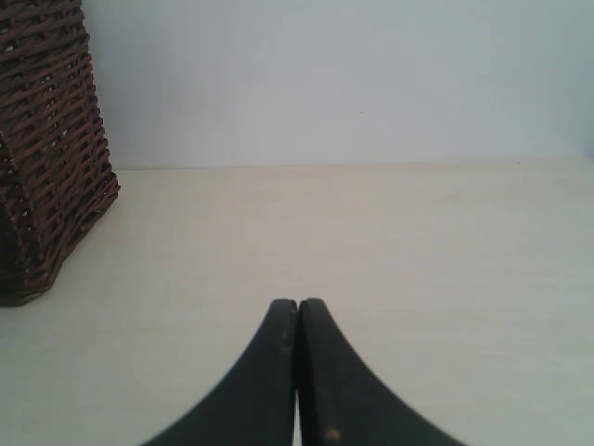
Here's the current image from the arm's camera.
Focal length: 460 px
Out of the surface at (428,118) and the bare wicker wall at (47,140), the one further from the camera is the surface at (428,118).
